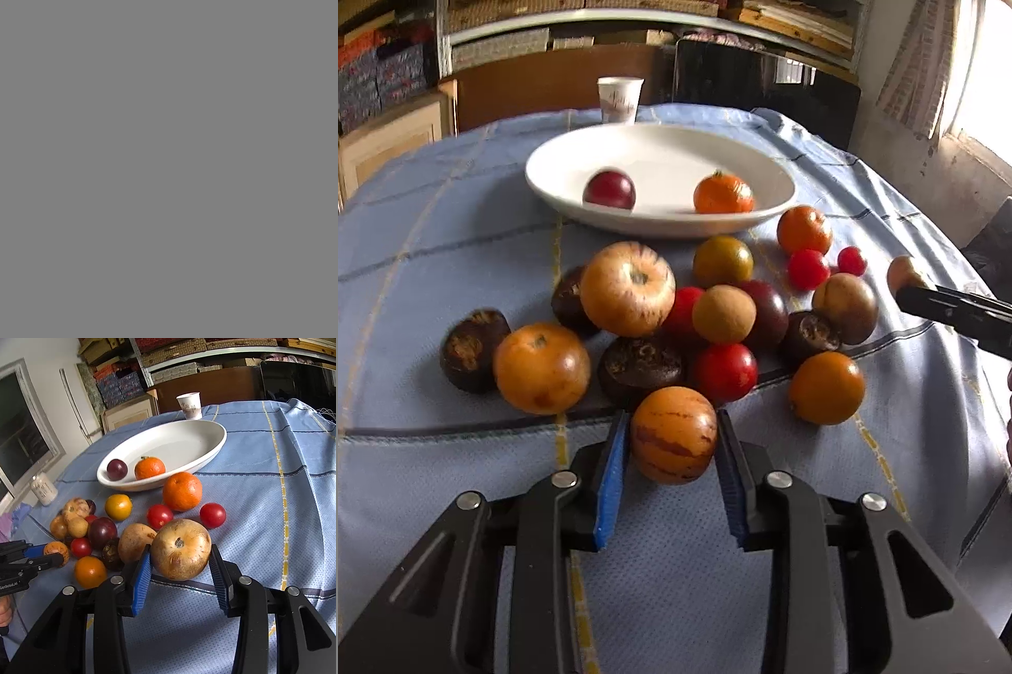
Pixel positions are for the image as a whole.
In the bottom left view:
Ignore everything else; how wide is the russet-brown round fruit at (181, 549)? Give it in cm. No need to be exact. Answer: Around 4 centimeters.
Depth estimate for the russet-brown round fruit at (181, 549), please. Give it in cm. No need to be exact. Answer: Around 10 centimeters.
